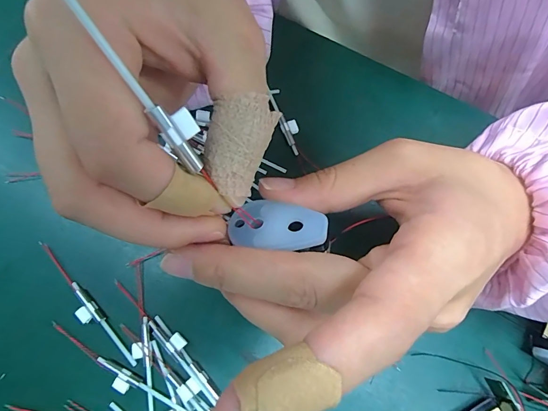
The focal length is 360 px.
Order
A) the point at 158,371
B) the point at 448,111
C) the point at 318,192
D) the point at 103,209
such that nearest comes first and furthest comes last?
the point at 103,209, the point at 318,192, the point at 158,371, the point at 448,111

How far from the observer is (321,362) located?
0.074m

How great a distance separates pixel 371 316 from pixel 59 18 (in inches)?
4.16

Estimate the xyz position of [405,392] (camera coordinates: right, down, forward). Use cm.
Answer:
(7.2, 10.3, 20.0)

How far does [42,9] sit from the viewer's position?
9.1 cm

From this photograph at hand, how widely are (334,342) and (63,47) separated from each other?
0.325ft

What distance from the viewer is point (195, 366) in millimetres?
197

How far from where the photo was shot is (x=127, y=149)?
95 mm

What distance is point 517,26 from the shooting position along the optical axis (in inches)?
7.68

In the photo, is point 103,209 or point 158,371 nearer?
point 103,209

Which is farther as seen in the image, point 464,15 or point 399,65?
point 399,65

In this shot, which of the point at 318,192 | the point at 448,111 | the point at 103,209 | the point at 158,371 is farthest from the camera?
the point at 448,111

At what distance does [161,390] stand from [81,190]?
0.139 metres

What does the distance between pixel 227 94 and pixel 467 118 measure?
0.633ft

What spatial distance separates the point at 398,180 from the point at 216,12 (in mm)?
84

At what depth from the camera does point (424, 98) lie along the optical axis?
25.0 cm

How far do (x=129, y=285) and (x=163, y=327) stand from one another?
33 mm

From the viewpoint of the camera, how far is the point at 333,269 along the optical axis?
11.6 centimetres

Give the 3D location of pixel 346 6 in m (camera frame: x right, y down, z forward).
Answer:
(0.050, -0.139, 0.252)

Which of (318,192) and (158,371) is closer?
(318,192)

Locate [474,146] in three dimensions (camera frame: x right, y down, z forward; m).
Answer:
(0.094, -0.028, 0.171)

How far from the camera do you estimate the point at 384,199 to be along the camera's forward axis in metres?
0.138

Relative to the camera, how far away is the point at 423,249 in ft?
0.320
